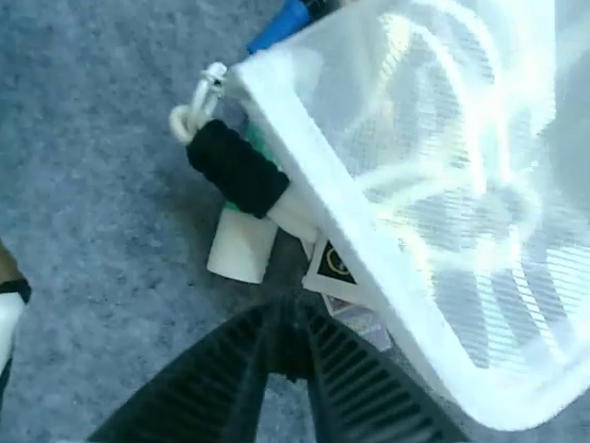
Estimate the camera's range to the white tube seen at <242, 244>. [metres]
The distance from the camera to the white tube seen at <242, 244> is 0.161 m.
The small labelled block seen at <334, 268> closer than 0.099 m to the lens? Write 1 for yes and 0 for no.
0
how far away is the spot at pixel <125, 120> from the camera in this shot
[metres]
The spot at pixel <125, 120> is at a depth of 0.181 m.
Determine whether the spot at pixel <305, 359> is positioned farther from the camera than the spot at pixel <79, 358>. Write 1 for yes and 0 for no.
0
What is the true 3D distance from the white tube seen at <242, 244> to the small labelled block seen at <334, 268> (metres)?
Going straight from the white tube seen at <242, 244> to the small labelled block seen at <334, 268> covers 0.032 m.
